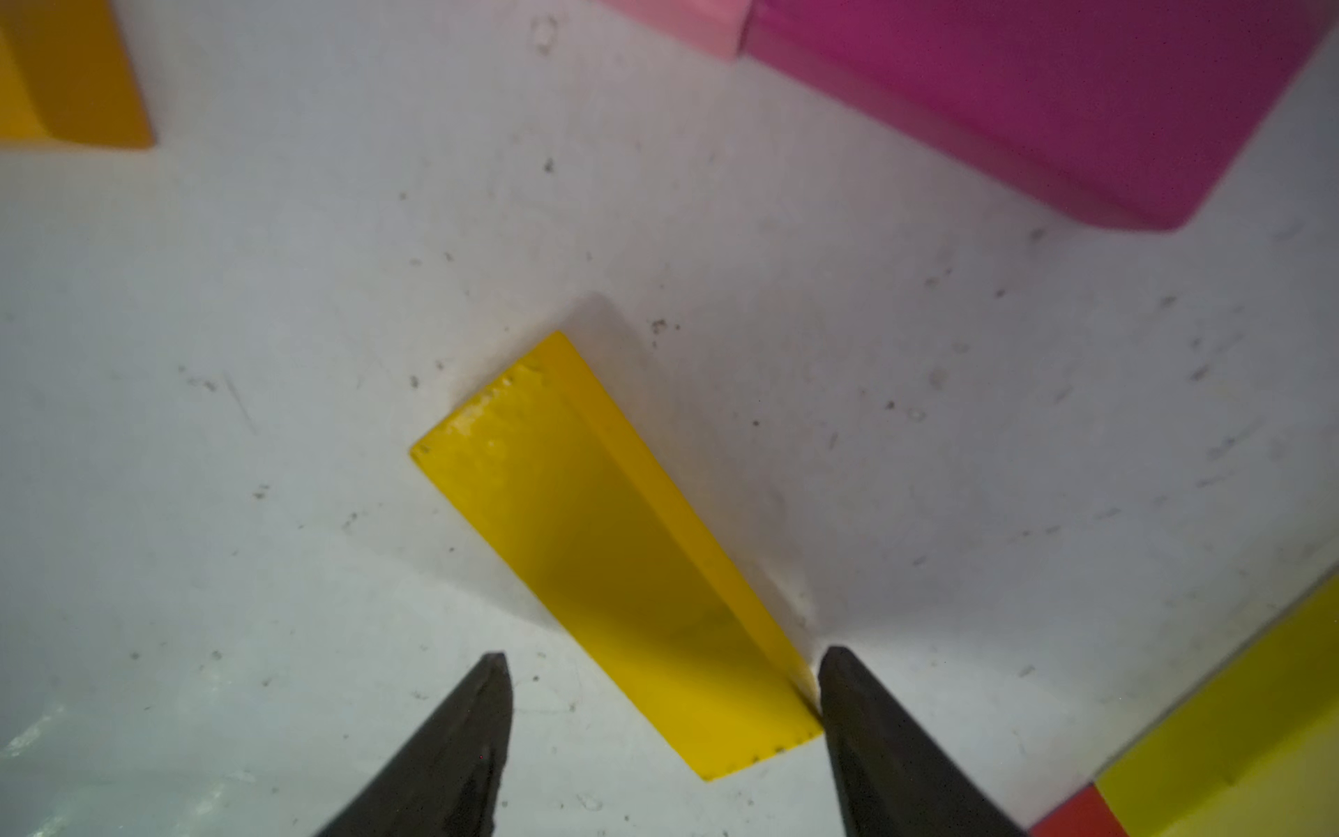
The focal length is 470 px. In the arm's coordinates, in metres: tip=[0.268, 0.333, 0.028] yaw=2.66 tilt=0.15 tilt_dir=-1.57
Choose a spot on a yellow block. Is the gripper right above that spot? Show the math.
Yellow block: pixel (541, 463)
Going straight down, the gripper lands at: (663, 678)
Error right in the image ≈ -0.020 m
Error up in the image ≈ 0.047 m
Image right, in the arm's axes = (cos(yaw), sin(yaw)) = (cos(2.66), sin(2.66)) = (-0.886, 0.463)
Image up, in the arm's axes = (-sin(yaw), cos(yaw)) = (-0.463, -0.886)
Move = error right × image right + error up × image up = -0.020 × (-0.886, 0.463) + 0.047 × (-0.463, -0.886) = (-0.004, -0.051) m
New position = tip + move = (0.268, 0.333) + (-0.004, -0.051) = (0.264, 0.282) m
Distance to move = √((-0.004)² + (-0.051)²) = 0.051 m
Lined up (within 0.02 m)? 0.051 ≥ 0.02, so no
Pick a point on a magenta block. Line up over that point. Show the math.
Magenta block: pixel (1104, 102)
Going straight down, the gripper lands at: (663, 678)
Error right in the image ≈ 0.052 m
Error up in the image ≈ 0.094 m
Image right, in the arm's axes = (cos(yaw), sin(yaw)) = (cos(2.66), sin(2.66)) = (-0.886, 0.463)
Image up, in the arm's axes = (-sin(yaw), cos(yaw)) = (-0.463, -0.886)
Move = error right × image right + error up × image up = 0.052 × (-0.886, 0.463) + 0.094 × (-0.463, -0.886) = (-0.090, -0.059) m
New position = tip + move = (0.268, 0.333) + (-0.090, -0.059) = (0.178, 0.274) m
Distance to move = √((-0.090)² + (-0.059)²) = 0.108 m
Lined up to begin with (within 0.02 m)? 0.108 ≥ 0.02, so no
